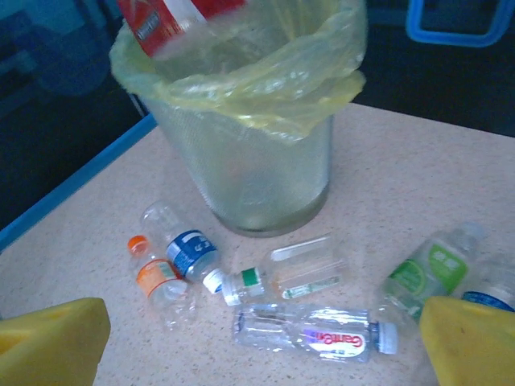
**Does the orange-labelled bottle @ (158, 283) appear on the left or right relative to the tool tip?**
Should be left.

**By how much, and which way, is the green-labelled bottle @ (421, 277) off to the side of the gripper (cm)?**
Maybe 18.0 cm right.

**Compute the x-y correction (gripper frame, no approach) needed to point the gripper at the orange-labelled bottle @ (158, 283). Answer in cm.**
Move 13.5 cm left and 21.4 cm down.

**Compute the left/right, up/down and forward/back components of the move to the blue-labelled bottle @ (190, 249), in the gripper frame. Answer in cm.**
Move the gripper 9.7 cm left, 18.6 cm down and 28.8 cm forward.

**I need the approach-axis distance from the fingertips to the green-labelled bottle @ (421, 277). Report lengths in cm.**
Approximately 20.6 cm.

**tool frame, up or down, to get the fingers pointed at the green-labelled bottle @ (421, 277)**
Move down.

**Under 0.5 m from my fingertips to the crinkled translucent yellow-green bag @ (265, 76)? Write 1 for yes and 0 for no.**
1

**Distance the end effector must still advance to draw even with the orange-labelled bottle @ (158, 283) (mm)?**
The orange-labelled bottle @ (158, 283): 251 mm.

